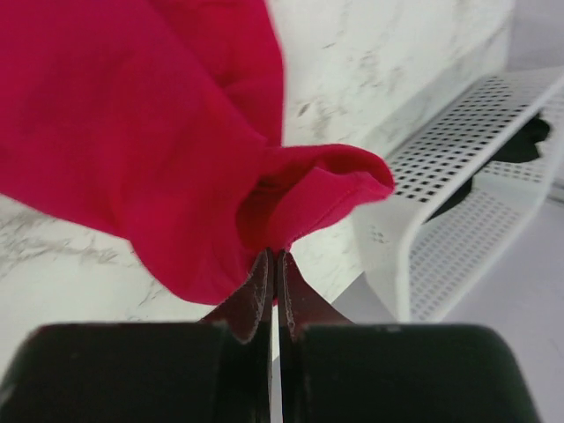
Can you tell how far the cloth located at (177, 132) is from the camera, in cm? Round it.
22
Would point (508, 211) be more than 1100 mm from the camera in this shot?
no
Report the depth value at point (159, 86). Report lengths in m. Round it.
0.20
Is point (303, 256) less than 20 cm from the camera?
no
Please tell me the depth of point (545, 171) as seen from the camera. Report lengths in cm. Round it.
51
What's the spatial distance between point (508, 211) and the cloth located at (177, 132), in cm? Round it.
54
